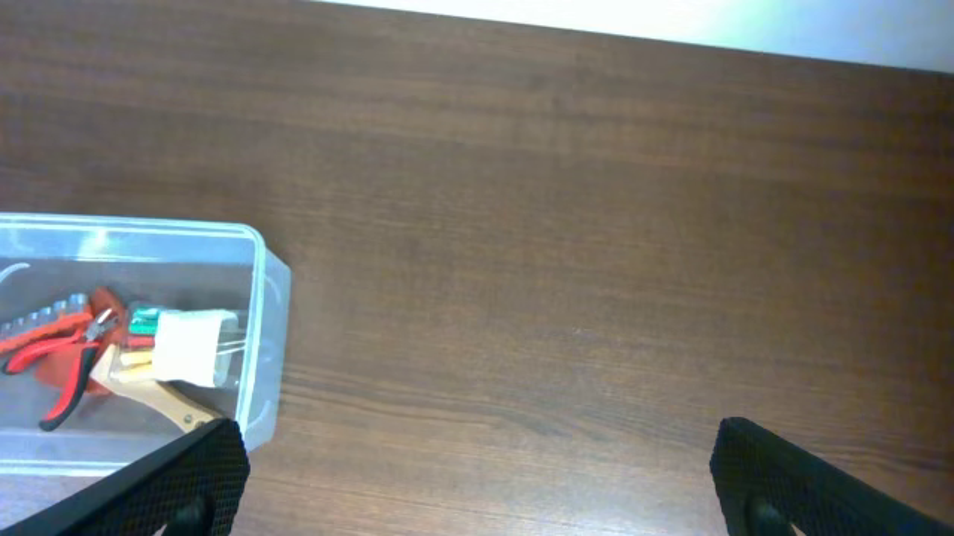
Compared with the jaws, the beige handle at column 151, row 393 is off to the left.
Counting only the direction the gripper points, the beige handle at column 151, row 393 is ahead of the jaw tips by 26.1 centimeters.
